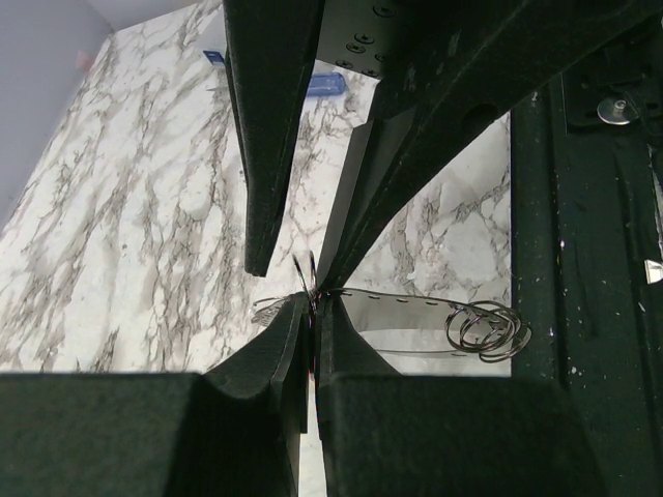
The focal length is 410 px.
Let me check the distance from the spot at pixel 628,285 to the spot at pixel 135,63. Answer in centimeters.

74.1 cm

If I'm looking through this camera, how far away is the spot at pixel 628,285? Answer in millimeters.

260 mm

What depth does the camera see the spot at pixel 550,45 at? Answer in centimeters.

7.4 cm

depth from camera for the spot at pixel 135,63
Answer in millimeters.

666 mm

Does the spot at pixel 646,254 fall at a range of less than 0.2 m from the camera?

no

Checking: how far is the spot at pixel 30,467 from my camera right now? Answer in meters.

0.030 m

